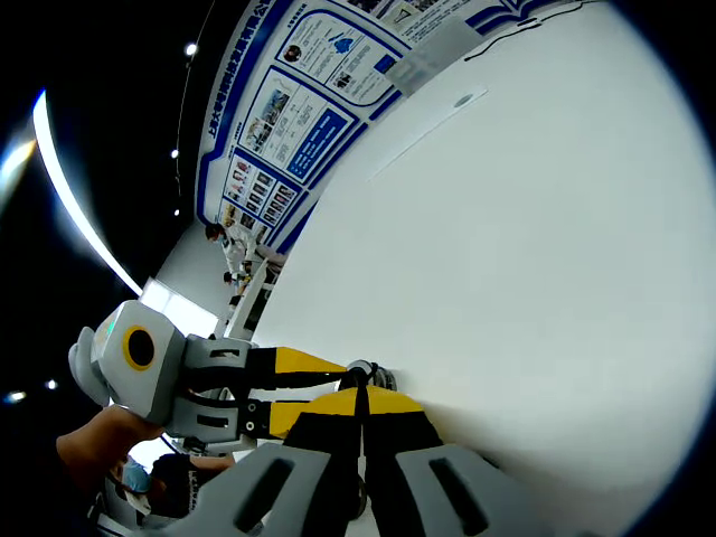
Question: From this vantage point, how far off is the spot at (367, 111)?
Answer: That's 1.77 m.

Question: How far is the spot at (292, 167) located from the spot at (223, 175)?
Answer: roughly 1.19 m

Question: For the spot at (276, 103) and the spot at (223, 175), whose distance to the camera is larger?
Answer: The spot at (223, 175) lies farther out.

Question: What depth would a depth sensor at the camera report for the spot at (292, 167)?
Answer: Roughly 2.49 m from the viewpoint.

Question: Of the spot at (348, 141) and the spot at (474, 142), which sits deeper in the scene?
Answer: That's the spot at (348, 141).

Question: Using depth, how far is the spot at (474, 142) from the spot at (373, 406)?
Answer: Around 0.25 m.

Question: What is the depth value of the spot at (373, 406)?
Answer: About 0.09 m.

